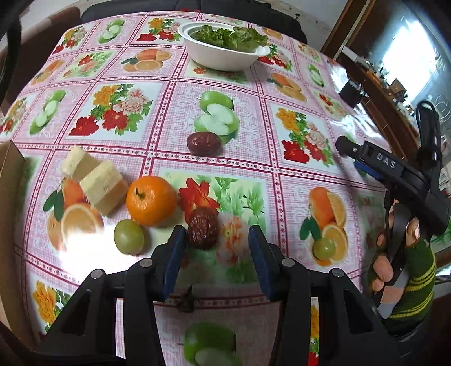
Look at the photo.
width of the wrinkled red date at column 204, row 223 in scene = 2.2 cm
length (the wrinkled red date at column 204, row 223) = 3.0 cm
the wrinkled red date at column 204, row 223 depth estimate = 11.9 cm
